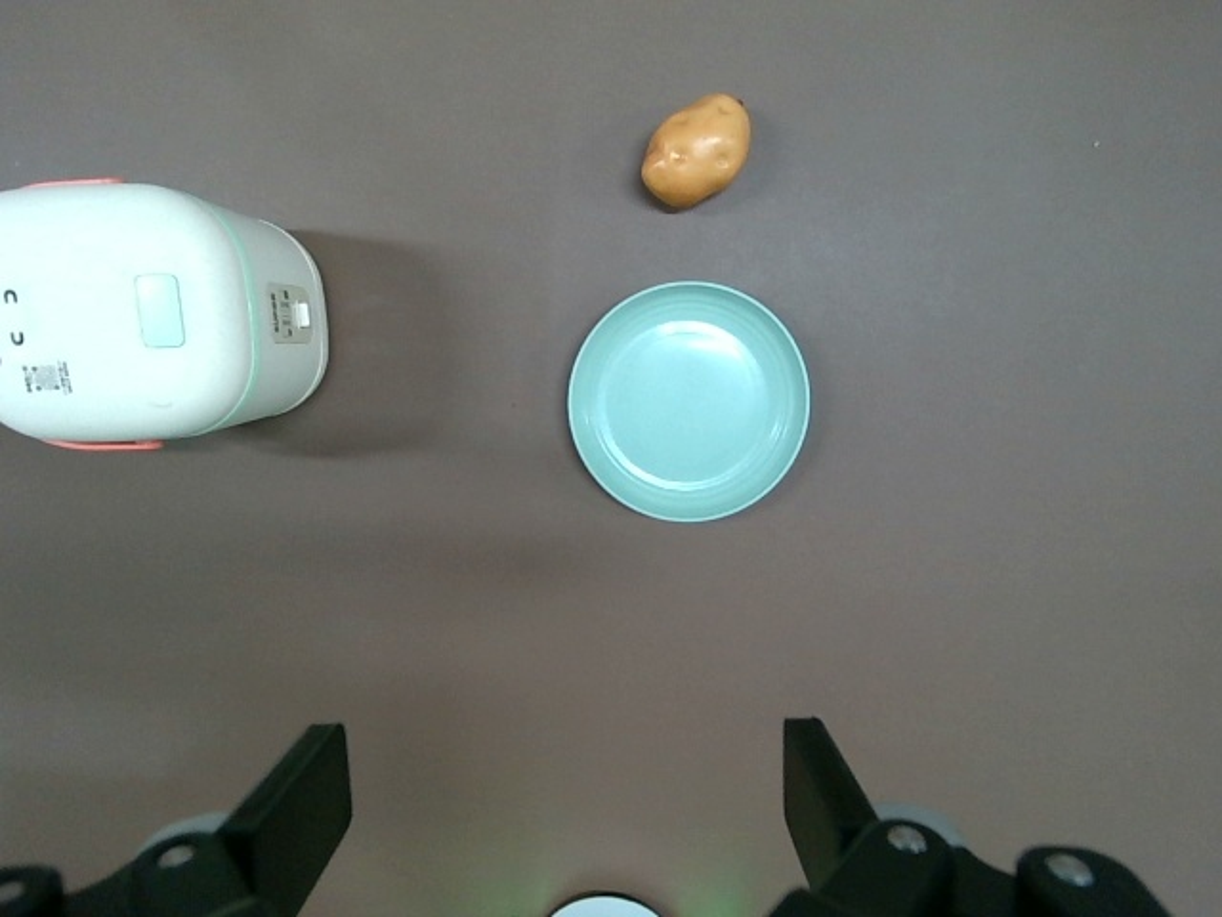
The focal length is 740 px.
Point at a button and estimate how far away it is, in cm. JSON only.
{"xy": [159, 310], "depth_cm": 44.9}
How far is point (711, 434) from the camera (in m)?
0.622
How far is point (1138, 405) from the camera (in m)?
0.614
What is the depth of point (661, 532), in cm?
64.6
